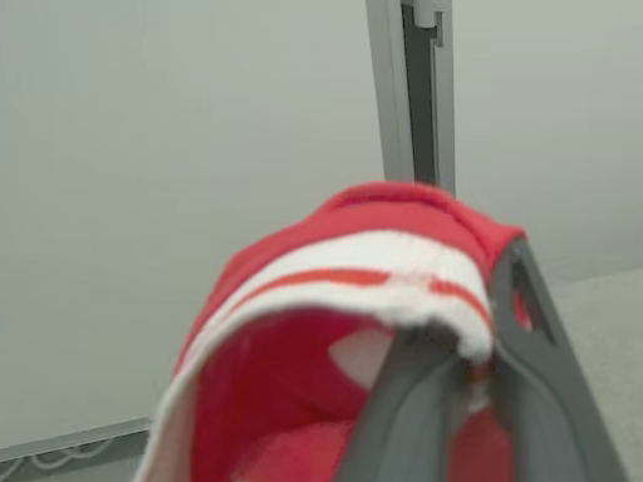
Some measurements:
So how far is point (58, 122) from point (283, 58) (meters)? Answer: 0.192
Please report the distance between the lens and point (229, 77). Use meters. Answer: 0.565
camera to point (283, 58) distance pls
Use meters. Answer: 0.559
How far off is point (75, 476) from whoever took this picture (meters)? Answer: 0.824
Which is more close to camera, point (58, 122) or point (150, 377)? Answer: point (58, 122)
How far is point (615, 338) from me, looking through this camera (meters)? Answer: 0.349
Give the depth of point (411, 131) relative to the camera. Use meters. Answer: 0.609
